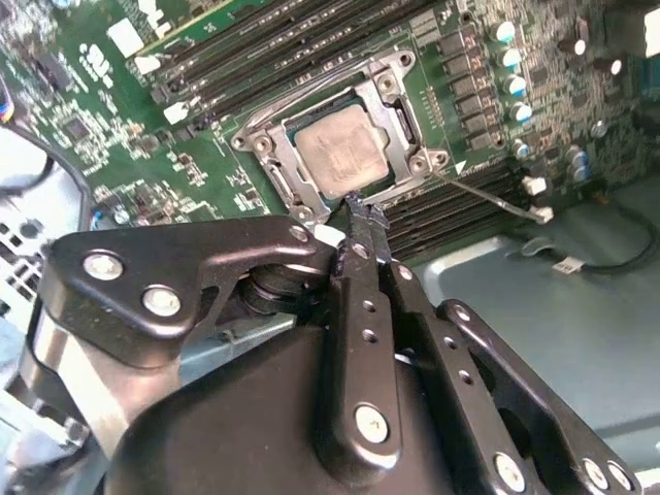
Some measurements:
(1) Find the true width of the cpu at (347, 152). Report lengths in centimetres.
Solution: 4.2 centimeters
